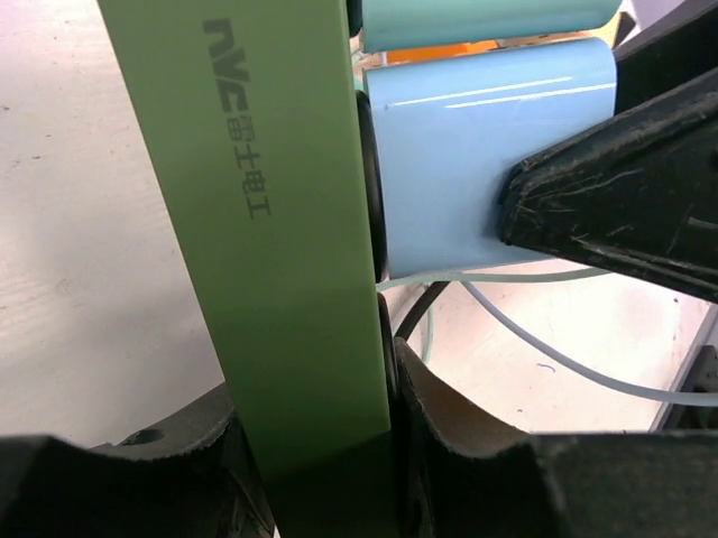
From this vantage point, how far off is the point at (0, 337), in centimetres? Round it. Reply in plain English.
The point at (0, 337) is at a depth of 13 centimetres.

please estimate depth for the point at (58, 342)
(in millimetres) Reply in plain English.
The point at (58, 342) has a depth from the camera of 144 millimetres.

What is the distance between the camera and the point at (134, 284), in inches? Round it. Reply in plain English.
The point at (134, 284) sits 6 inches from the camera.

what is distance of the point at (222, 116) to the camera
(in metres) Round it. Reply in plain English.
The distance from the camera to the point at (222, 116) is 0.06 metres.

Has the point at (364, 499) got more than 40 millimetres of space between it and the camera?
yes

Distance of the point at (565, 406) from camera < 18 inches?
yes

